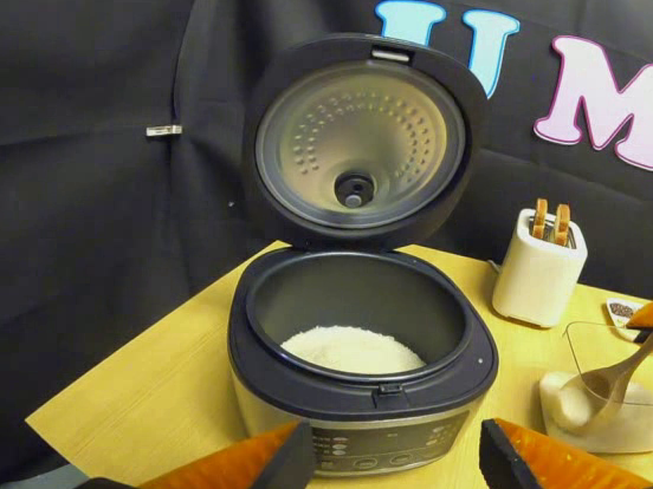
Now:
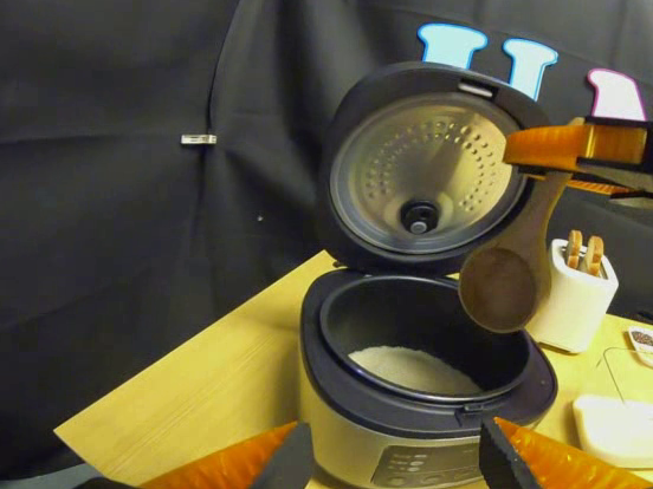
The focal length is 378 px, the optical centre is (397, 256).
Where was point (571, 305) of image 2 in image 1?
[538, 277]
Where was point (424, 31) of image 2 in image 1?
[381, 8]
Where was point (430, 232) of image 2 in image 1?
[366, 205]
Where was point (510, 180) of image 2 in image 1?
[447, 147]
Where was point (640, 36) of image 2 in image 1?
[606, 3]
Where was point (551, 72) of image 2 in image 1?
[514, 41]
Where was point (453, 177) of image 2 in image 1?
[385, 147]
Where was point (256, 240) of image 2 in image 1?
[228, 226]
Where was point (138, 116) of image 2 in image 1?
[102, 113]
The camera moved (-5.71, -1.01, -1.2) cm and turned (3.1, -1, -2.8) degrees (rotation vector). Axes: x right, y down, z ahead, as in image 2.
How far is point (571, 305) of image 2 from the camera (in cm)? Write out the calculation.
Match in image 1: (538, 277)
Lens distortion: too large to triangulate
Depth ~ 57.8 cm
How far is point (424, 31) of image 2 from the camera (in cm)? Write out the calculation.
Match in image 1: (381, 8)
Lens distortion: too large to triangulate
Depth ~ 75.6 cm
